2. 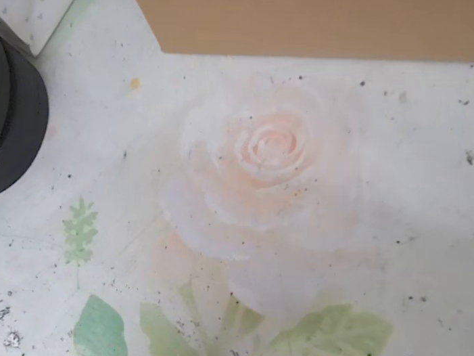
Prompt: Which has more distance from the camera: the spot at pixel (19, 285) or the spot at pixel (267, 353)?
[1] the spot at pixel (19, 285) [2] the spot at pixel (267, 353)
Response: [1] the spot at pixel (19, 285)

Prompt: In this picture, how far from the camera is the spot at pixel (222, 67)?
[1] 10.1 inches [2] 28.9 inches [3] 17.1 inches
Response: [1] 10.1 inches

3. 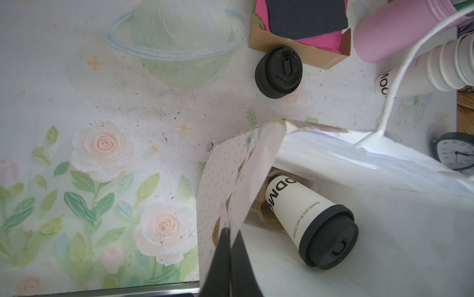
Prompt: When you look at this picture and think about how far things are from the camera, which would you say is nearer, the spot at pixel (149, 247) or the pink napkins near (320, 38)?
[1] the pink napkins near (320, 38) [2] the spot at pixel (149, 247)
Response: [2] the spot at pixel (149, 247)

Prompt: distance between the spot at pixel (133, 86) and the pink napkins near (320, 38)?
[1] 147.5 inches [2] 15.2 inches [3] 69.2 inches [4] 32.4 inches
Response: [2] 15.2 inches

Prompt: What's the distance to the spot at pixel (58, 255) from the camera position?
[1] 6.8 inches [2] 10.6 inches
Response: [2] 10.6 inches

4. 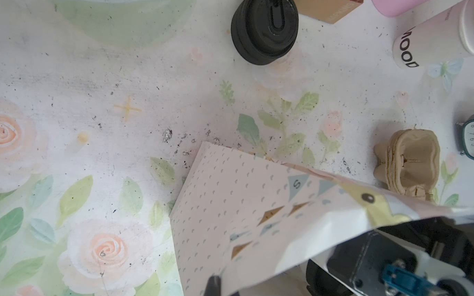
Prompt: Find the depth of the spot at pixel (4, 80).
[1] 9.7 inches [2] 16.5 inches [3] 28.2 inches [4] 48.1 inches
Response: [1] 9.7 inches

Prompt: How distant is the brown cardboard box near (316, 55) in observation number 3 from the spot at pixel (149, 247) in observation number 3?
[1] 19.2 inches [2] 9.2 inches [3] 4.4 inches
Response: [1] 19.2 inches

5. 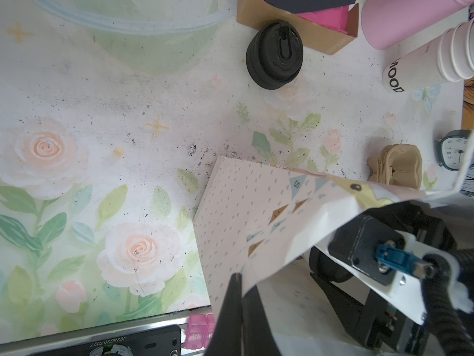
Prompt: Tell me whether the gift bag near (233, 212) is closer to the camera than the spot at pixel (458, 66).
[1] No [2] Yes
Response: [2] Yes

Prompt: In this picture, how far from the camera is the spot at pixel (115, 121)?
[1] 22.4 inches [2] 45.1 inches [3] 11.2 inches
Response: [3] 11.2 inches

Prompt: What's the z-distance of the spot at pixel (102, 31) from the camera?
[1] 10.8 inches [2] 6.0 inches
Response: [1] 10.8 inches

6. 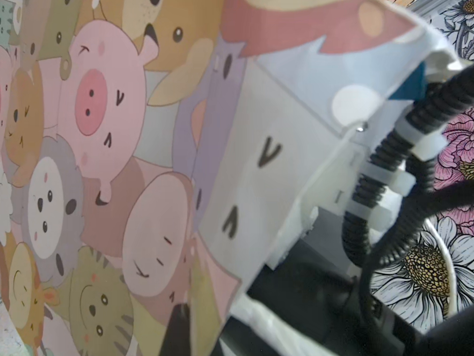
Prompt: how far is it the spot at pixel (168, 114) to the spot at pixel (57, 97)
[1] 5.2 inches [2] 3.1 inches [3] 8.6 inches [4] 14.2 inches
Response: [2] 3.1 inches

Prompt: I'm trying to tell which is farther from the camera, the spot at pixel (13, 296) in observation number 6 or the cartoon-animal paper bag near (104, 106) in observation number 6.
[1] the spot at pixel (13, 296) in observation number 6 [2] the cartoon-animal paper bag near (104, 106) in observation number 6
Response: [1] the spot at pixel (13, 296) in observation number 6

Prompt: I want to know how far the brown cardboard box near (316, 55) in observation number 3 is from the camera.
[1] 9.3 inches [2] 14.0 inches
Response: [2] 14.0 inches

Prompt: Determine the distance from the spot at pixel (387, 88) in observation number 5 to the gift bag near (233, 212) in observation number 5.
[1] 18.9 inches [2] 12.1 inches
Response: [1] 18.9 inches

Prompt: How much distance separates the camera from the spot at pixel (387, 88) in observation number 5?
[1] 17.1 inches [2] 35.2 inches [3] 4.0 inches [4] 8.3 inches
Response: [1] 17.1 inches

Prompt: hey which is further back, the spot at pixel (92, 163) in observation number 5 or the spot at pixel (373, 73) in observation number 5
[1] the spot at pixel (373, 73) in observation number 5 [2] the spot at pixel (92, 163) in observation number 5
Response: [1] the spot at pixel (373, 73) in observation number 5

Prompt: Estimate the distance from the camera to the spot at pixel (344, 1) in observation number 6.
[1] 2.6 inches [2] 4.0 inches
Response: [1] 2.6 inches

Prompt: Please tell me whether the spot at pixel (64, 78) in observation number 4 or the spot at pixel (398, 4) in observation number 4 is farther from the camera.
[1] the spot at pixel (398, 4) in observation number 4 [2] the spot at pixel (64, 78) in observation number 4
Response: [1] the spot at pixel (398, 4) in observation number 4

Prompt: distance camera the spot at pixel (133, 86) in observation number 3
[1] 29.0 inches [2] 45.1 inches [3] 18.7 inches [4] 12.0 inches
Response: [4] 12.0 inches

